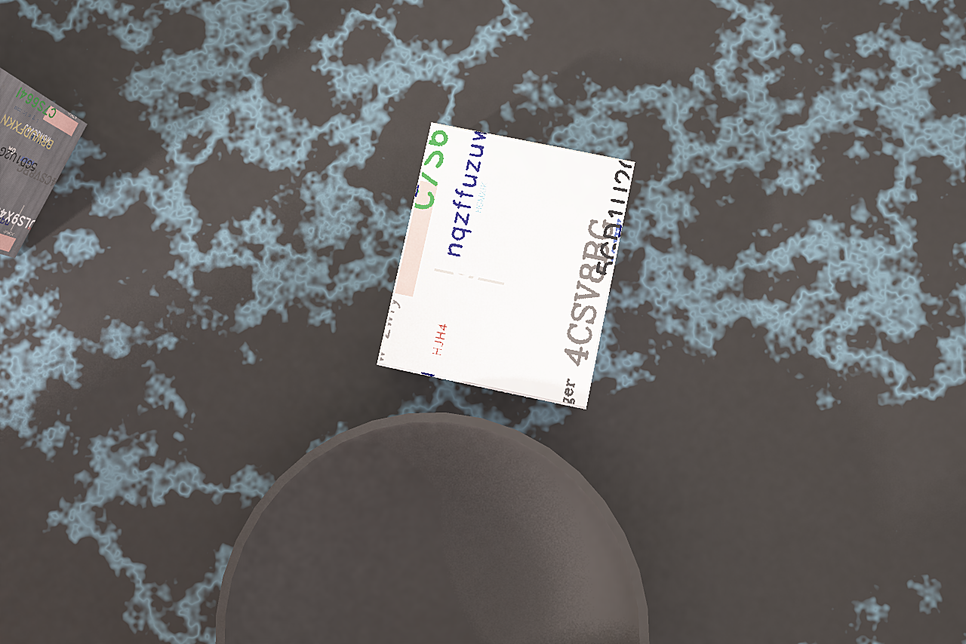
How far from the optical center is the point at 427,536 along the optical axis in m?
0.269

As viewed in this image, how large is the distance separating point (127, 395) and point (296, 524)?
0.086 m

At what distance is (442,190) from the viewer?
0.844 feet

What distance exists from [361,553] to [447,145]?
151 mm

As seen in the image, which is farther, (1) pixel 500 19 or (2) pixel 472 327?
(1) pixel 500 19

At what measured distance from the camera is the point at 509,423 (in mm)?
276

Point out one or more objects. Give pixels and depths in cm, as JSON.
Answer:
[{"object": "box", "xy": [507, 265], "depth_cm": 25.4}]

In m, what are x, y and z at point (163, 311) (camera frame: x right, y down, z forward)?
(-0.123, -0.004, 0.284)

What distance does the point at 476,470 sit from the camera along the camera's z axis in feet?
0.865

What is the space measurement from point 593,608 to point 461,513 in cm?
5.6

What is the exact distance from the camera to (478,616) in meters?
0.265

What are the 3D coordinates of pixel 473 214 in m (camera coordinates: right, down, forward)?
(-0.003, -0.037, 0.256)

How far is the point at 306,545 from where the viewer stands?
0.261 metres

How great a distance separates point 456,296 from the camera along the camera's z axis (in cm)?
25.3

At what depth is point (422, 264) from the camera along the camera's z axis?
0.255 metres

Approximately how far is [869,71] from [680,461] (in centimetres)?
16.8

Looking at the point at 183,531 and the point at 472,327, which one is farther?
the point at 183,531

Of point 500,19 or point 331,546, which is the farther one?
point 500,19
